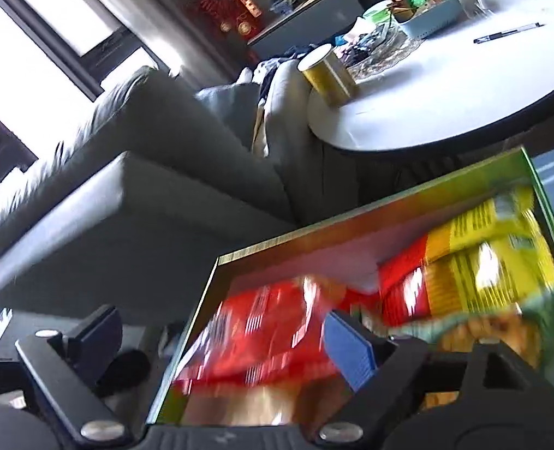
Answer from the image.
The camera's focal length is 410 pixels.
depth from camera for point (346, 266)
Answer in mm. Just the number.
330
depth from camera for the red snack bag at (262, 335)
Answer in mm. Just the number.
236
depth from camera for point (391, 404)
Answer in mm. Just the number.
67
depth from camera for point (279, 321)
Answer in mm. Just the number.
241
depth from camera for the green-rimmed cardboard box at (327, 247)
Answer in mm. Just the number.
322
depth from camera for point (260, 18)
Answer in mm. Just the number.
2099
